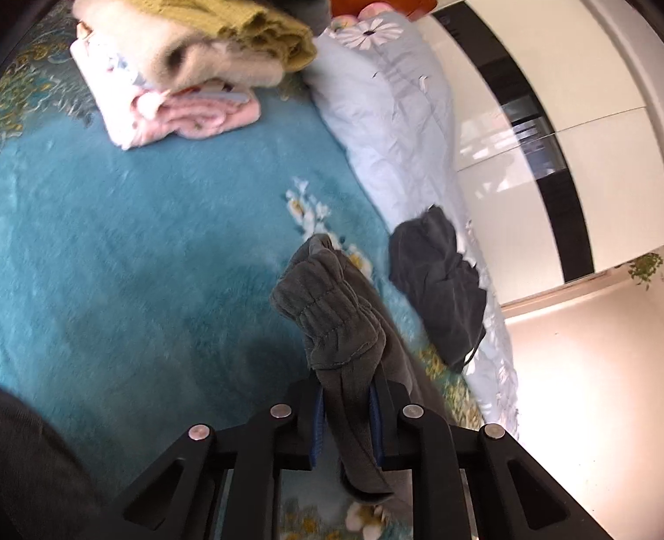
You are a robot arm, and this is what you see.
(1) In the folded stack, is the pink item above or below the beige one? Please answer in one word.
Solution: Below
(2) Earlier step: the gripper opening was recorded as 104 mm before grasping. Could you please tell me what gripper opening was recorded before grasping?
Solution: The recorded gripper opening was 104 mm.
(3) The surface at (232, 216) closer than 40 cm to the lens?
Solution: Yes
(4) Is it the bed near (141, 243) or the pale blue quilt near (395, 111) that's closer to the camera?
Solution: The bed
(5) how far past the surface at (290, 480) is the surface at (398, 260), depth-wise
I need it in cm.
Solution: Approximately 31.2 cm
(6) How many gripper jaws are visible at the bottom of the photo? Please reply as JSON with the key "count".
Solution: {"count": 2}
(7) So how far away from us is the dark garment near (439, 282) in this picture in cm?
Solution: Approximately 56.4 cm
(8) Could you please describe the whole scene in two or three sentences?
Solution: A black gripper is holding a dark grey garment over a teal, flower-patterned bed covering. A folded stack of mustard, beige and pink fabric sits on the covering, and another dark piece of fabric lies on a pale blue quilt. Glossy cream cabinet doors with a black band stand in the background.
